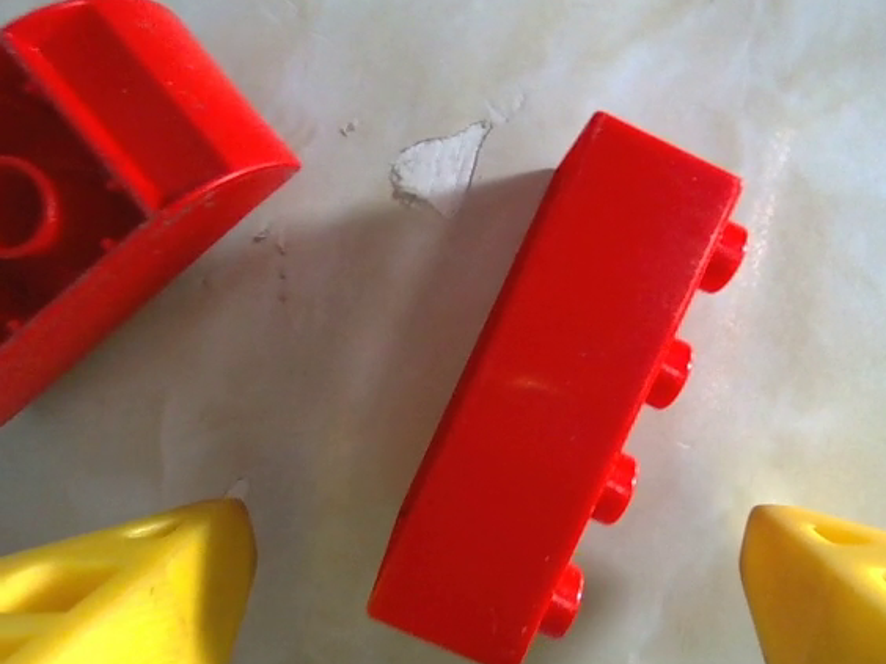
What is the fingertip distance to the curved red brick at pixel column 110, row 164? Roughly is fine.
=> ~7 centimetres
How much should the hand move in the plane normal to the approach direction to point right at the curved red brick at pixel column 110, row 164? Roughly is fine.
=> left: 5 centimetres / up: 5 centimetres
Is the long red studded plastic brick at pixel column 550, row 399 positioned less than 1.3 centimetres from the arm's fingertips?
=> nope
